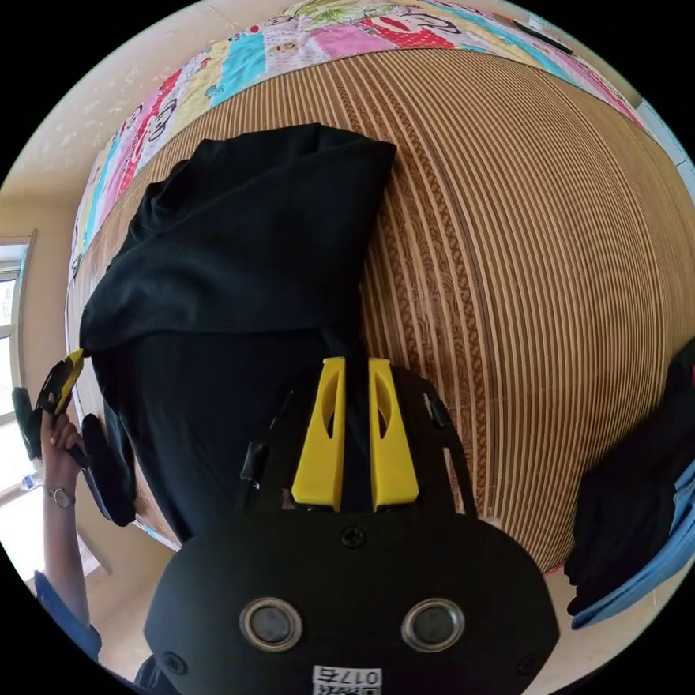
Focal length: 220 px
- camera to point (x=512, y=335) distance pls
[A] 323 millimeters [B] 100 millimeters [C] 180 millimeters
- [C] 180 millimeters
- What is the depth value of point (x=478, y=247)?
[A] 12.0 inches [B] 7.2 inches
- [B] 7.2 inches
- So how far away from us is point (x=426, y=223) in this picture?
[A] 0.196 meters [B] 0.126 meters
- [A] 0.196 meters
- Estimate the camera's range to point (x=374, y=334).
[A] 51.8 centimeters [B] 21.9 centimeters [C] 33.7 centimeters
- [B] 21.9 centimeters
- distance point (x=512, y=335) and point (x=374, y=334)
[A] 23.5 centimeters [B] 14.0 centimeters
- [B] 14.0 centimeters
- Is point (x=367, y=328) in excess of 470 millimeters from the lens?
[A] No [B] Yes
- [A] No
